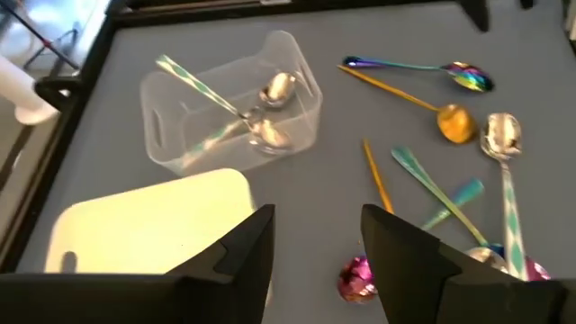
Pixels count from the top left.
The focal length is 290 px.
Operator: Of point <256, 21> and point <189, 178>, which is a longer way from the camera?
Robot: point <256, 21>
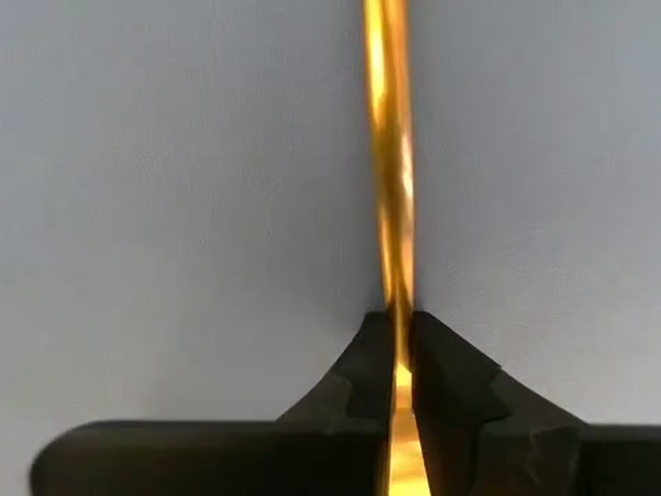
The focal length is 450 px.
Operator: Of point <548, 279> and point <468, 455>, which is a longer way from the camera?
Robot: point <548, 279>
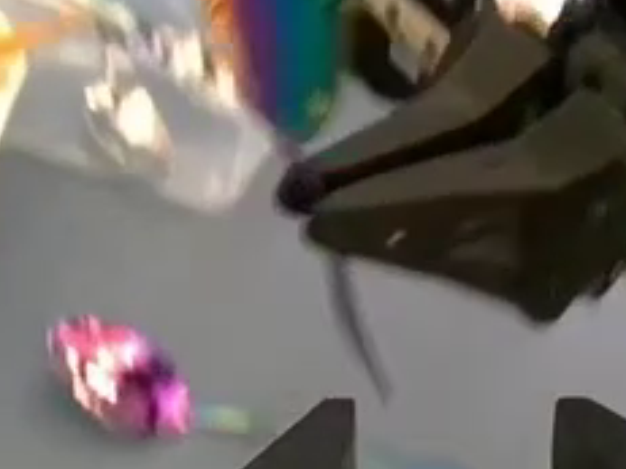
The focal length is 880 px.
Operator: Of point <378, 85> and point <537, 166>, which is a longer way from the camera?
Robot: point <378, 85>
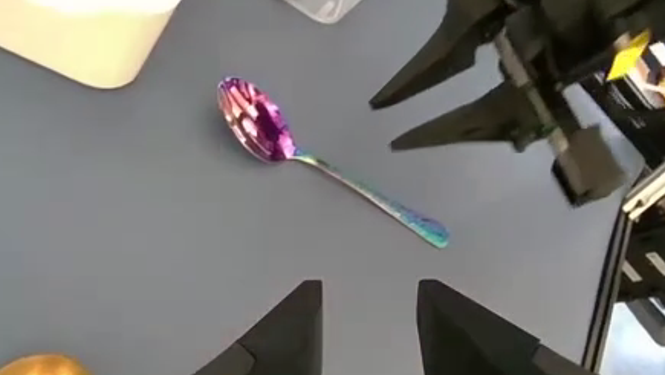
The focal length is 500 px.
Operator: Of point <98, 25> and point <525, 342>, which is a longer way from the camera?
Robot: point <98, 25>
